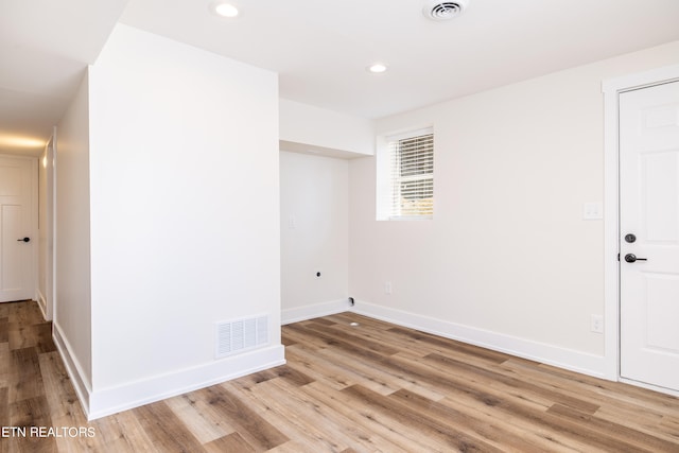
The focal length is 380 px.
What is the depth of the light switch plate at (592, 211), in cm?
287.3
